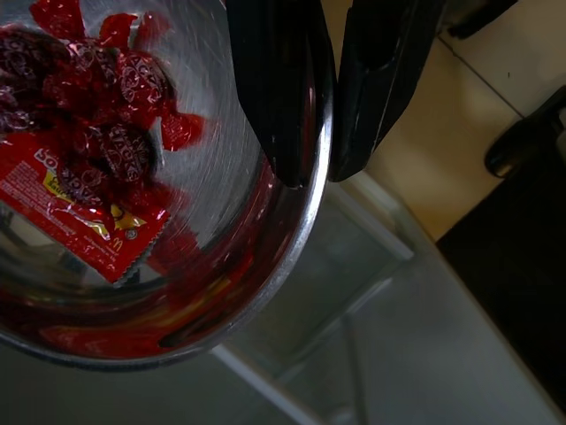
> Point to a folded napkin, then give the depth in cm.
I don't see a folded napkin.
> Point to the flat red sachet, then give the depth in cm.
<70, 222>, 15 centimeters
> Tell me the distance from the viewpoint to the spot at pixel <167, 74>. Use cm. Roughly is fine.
14 centimeters
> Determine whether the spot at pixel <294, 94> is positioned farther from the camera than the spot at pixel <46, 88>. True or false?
false
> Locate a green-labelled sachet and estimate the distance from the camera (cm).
I can't spot any green-labelled sachet.
